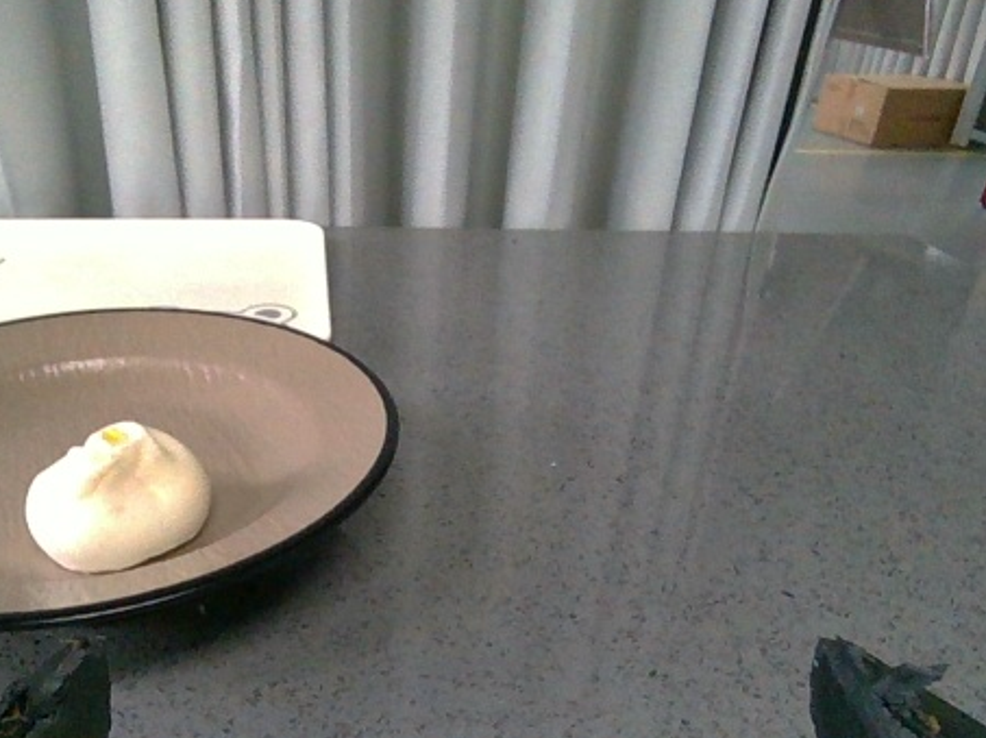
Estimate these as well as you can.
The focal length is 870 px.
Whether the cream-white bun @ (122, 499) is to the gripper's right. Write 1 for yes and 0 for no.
0

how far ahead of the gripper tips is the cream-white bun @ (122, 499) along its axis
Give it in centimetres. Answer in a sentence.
Along the tool axis, the cream-white bun @ (122, 499) sits beyond the tool tip by 14.4cm.

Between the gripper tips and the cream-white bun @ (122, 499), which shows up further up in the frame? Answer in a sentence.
In the frame, the cream-white bun @ (122, 499) appears further up.

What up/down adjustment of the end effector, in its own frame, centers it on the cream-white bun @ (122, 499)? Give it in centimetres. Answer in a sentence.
In gripper coordinates, the vertical correction needed to align with the cream-white bun @ (122, 499) is 6.8cm down.

